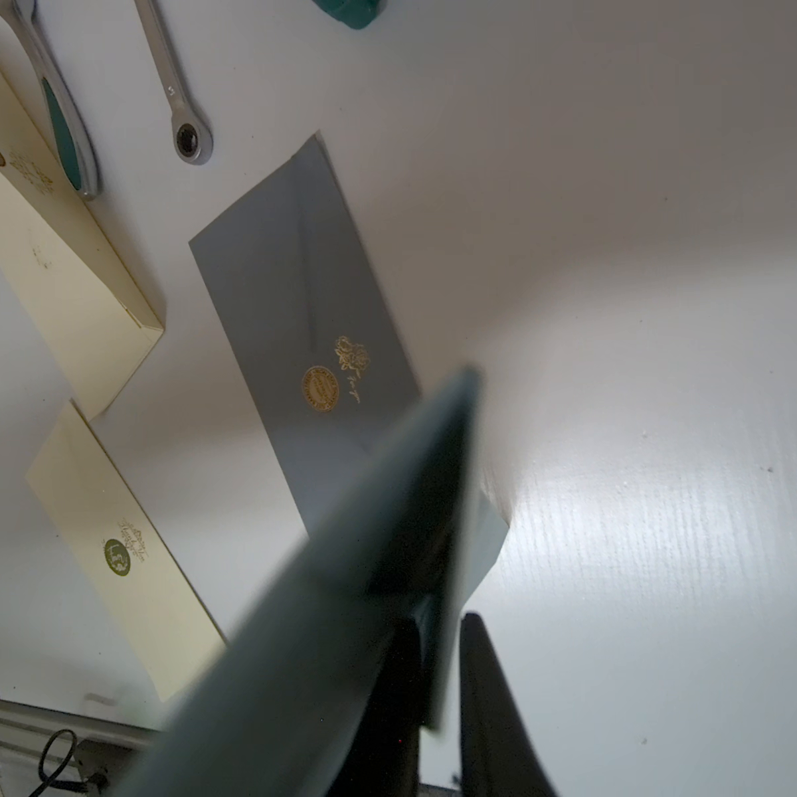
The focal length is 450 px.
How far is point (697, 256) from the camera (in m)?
0.180
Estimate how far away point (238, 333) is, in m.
0.277
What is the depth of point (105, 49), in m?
0.279
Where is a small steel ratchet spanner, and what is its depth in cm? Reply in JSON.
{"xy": [191, 134], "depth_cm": 26.0}
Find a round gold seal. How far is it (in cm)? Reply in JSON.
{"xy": [319, 383], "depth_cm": 26.1}
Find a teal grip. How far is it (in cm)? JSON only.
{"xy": [62, 134], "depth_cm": 29.1}
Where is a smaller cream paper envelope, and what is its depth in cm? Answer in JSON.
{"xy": [76, 483], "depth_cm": 37.5}
